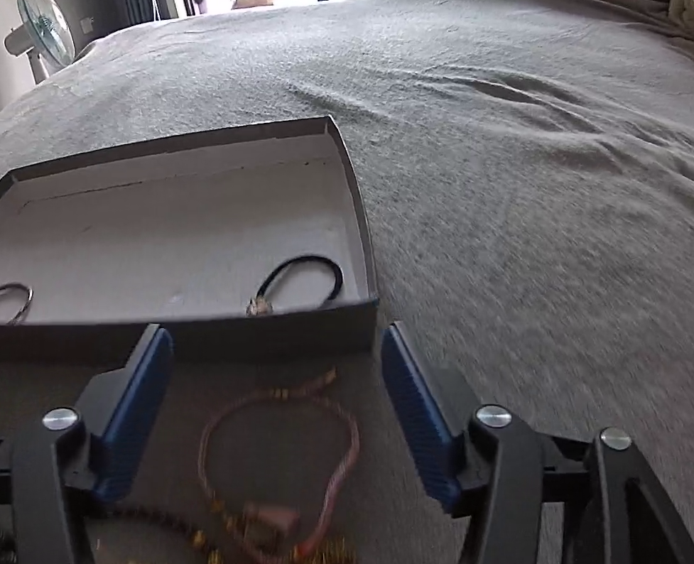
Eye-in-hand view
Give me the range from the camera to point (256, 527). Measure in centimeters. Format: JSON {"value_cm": 14.6}
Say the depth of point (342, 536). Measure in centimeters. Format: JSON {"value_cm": 14.3}
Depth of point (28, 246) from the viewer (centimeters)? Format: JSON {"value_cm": 27.0}
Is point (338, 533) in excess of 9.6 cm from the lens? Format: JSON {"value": true}
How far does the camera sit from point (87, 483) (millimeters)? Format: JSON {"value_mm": 60}
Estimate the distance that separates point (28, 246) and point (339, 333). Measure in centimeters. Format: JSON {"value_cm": 25.6}
